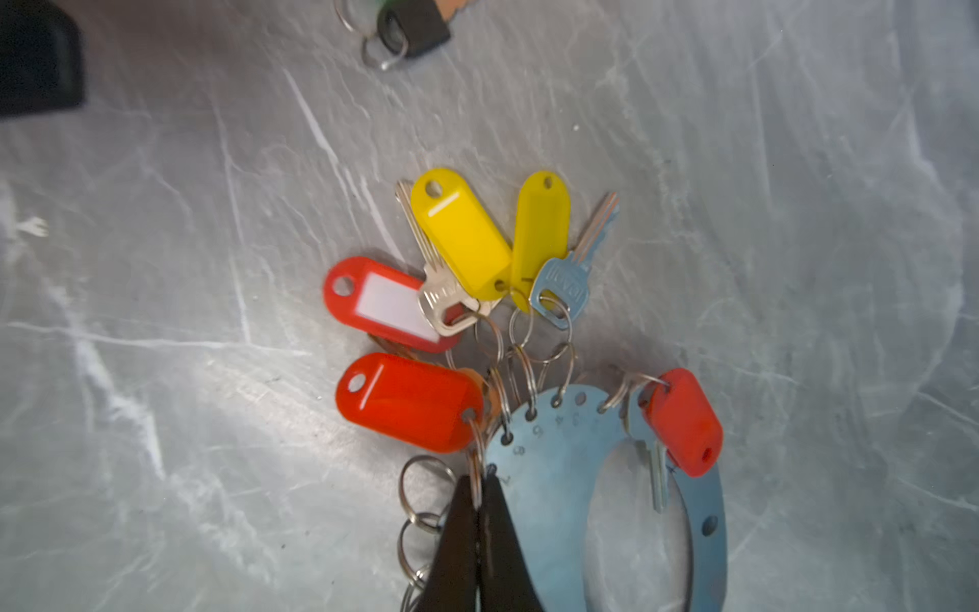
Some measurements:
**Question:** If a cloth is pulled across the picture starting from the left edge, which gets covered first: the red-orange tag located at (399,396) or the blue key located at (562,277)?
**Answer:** the red-orange tag

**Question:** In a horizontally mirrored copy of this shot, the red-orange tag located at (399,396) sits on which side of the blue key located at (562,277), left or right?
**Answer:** right

